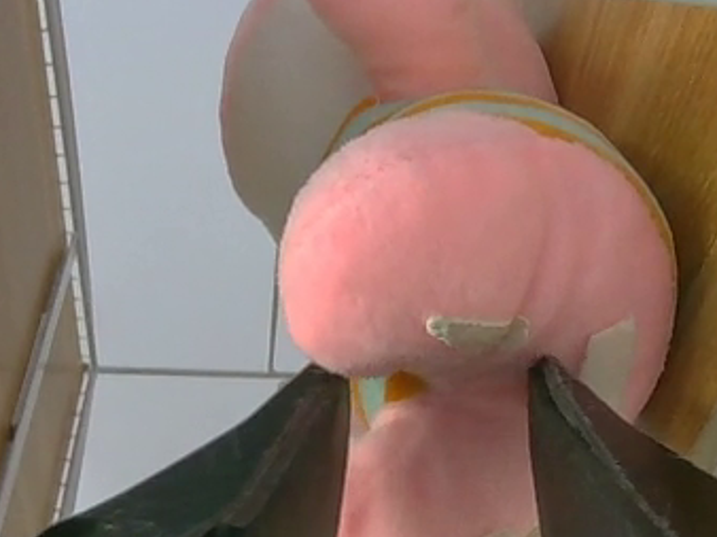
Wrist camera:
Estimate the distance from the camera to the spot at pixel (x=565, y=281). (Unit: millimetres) 133
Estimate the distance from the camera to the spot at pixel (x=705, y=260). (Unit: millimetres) 147
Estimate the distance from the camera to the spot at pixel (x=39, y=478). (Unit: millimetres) 319
